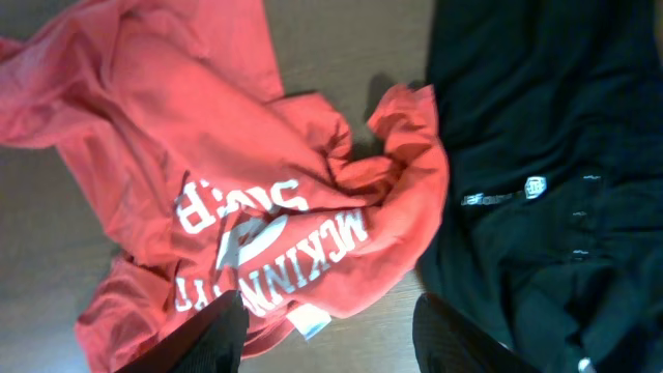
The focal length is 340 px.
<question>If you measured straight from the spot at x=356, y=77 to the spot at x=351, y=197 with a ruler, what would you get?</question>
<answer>5.0 inches</answer>
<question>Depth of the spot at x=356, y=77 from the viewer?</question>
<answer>14.0 inches</answer>
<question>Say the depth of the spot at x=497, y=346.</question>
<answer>2.5 inches</answer>
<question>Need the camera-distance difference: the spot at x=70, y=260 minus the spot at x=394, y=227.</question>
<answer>2.5 inches</answer>
